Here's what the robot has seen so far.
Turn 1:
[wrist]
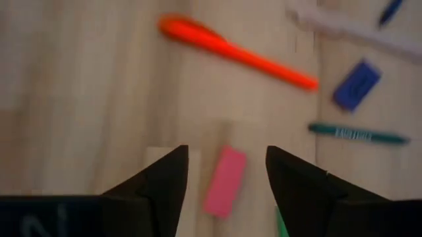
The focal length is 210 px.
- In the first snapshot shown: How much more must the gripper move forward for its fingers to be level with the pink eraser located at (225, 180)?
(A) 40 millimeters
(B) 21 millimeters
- A
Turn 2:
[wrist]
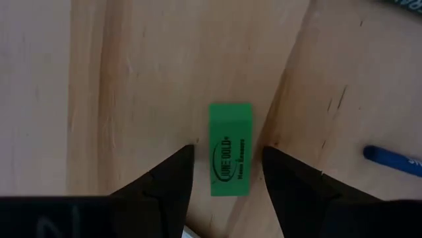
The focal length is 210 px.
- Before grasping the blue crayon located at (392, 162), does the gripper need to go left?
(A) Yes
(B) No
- B
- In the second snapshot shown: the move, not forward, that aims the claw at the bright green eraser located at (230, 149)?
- 2 millimeters to the left, 9 millimeters up
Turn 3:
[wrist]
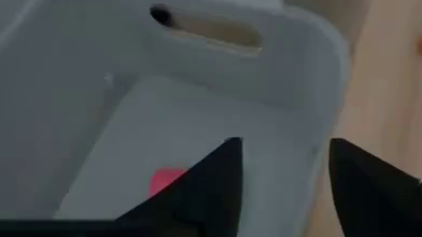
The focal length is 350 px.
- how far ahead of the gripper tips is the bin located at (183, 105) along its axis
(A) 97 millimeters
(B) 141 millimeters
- A
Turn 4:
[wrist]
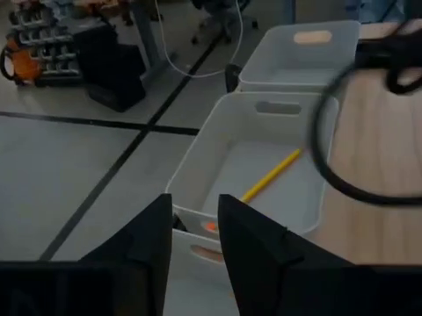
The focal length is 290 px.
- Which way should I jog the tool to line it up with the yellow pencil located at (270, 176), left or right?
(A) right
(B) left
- A
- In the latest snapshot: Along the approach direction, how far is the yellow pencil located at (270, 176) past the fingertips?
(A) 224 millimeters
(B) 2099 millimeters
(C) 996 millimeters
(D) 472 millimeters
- A
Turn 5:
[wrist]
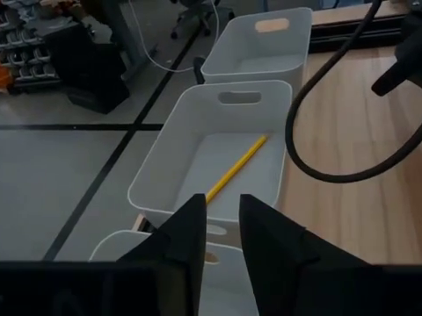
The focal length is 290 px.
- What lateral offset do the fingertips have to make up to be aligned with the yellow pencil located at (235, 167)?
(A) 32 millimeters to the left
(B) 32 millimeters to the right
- B
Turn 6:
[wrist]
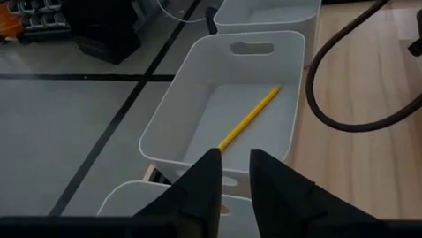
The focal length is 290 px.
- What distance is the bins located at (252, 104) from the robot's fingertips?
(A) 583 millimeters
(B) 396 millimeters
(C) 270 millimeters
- C
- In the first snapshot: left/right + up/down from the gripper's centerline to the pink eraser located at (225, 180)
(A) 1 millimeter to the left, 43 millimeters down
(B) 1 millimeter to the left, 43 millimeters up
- A
